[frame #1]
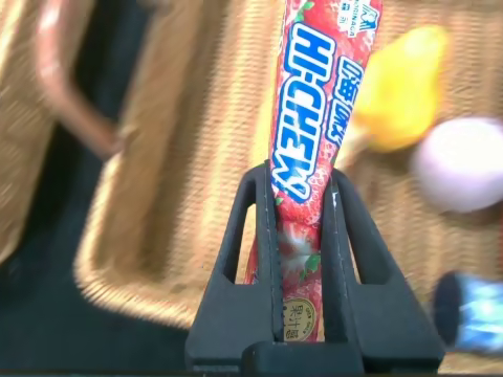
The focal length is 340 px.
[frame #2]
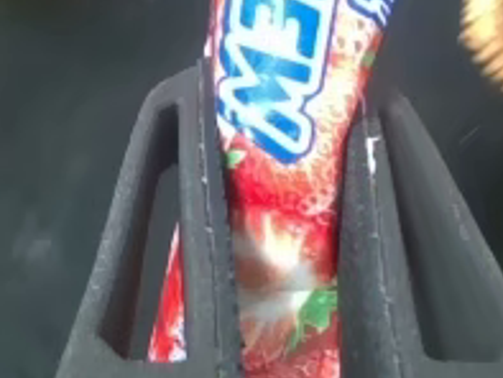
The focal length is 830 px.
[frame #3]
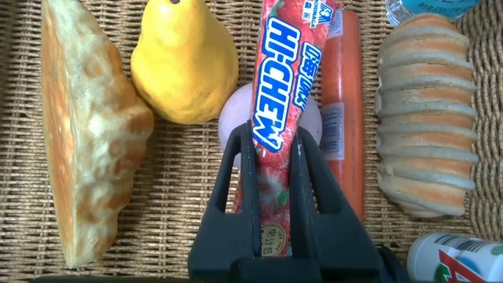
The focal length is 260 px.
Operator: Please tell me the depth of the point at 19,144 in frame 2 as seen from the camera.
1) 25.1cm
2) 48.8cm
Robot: 1
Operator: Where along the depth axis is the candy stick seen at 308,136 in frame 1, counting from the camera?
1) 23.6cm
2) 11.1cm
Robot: 2
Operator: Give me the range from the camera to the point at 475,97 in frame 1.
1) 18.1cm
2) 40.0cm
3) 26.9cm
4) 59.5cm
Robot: 3
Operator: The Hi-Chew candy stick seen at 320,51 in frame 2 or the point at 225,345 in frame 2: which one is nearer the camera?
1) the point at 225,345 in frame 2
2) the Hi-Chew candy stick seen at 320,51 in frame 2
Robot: 1
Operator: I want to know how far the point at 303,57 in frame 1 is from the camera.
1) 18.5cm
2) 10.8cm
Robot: 2
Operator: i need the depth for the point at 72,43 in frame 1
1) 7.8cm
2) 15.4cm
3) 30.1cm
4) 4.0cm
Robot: 3
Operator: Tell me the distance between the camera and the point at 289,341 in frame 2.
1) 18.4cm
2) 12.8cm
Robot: 2
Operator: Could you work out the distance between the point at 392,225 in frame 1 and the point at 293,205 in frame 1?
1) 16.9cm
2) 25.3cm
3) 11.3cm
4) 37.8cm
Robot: 1
